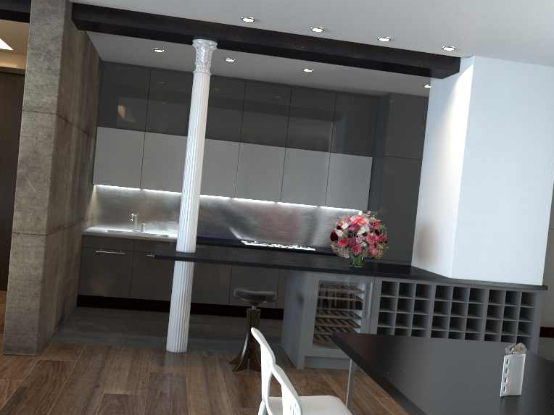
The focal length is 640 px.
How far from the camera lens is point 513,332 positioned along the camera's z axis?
6.17m

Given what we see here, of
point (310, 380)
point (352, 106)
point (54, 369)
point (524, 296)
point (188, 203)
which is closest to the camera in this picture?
point (54, 369)

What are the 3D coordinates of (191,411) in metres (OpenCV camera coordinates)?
(-0.59, 1.41, 4.39)

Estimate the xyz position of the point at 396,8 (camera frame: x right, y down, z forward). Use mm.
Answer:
(878, -1467, 4764)

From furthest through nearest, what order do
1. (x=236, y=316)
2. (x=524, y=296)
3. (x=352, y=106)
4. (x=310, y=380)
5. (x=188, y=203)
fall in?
(x=352, y=106) > (x=236, y=316) > (x=524, y=296) > (x=188, y=203) > (x=310, y=380)

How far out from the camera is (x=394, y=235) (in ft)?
26.9

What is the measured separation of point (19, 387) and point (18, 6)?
319cm

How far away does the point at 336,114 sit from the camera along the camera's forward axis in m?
8.47

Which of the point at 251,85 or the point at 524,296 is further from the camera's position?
the point at 251,85

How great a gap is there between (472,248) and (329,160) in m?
2.94

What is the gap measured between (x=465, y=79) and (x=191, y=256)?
303 centimetres

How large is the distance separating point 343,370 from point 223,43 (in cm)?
321

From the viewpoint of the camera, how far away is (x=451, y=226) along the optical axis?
6029 mm

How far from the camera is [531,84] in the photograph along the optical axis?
6.02 m

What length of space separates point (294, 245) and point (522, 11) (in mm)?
4441

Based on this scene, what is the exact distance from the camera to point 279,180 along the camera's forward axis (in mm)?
8376

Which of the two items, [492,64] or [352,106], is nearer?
[492,64]

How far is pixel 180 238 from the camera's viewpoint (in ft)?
19.6

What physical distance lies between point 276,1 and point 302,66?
232cm

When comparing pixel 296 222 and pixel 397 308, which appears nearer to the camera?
pixel 397 308

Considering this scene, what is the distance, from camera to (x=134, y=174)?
808 cm

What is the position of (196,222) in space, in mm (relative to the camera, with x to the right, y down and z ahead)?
(-754, 143, 5998)

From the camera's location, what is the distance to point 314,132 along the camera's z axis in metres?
8.43
